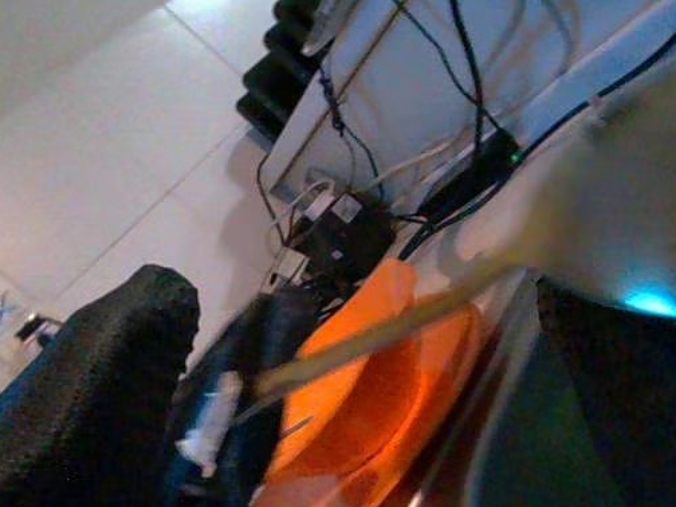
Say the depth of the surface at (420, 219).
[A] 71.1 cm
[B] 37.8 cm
[A] 71.1 cm
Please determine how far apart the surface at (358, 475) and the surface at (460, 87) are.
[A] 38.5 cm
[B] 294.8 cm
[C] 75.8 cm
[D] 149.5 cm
[A] 38.5 cm
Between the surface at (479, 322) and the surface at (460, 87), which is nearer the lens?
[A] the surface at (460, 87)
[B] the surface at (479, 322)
[B] the surface at (479, 322)
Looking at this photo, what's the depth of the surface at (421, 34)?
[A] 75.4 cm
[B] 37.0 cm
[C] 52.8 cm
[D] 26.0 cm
[C] 52.8 cm
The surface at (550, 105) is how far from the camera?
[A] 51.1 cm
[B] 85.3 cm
[A] 51.1 cm
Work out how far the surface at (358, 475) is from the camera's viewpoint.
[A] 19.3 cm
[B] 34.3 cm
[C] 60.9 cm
[B] 34.3 cm
